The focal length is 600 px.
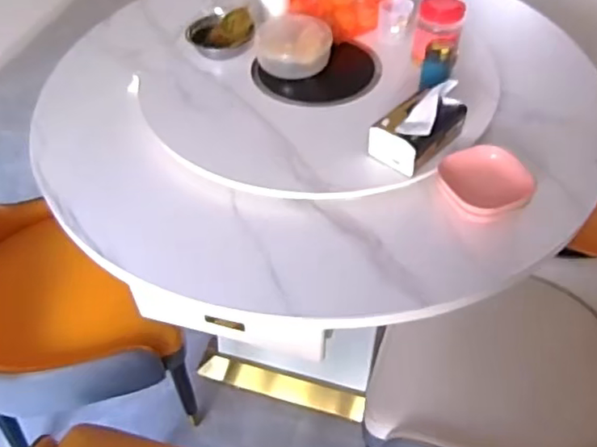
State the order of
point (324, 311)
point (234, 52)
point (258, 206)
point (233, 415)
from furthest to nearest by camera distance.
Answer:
1. point (233, 415)
2. point (234, 52)
3. point (258, 206)
4. point (324, 311)

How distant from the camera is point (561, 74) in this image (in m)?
1.363

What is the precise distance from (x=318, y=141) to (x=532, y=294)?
1.841ft

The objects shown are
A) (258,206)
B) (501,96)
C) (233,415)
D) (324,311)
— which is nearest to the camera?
(324,311)

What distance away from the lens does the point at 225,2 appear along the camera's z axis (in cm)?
142.8

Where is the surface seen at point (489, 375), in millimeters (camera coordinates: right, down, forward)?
(398, 317, 1259)

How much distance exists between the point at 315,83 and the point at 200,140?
30.3cm

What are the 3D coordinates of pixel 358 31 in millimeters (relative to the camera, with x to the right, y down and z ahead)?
(134, -434, 1355)

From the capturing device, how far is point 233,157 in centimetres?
113.2

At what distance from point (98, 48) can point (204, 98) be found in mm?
353

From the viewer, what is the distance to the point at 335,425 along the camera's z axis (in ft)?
5.420

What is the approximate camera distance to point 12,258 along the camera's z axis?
1.468 metres

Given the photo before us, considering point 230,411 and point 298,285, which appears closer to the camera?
point 298,285

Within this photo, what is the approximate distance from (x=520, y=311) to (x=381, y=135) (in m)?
0.517

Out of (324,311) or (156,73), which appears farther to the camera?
(156,73)

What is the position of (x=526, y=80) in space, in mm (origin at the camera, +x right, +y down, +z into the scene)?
(529, -333, 1407)

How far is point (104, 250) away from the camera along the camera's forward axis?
100.1 cm

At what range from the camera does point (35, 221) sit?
1.562m

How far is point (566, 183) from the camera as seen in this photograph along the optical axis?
3.471ft

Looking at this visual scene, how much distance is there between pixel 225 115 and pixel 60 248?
636 millimetres

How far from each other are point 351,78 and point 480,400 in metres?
0.731

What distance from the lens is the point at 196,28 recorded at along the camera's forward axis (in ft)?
4.320

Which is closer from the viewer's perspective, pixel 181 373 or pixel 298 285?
pixel 298 285
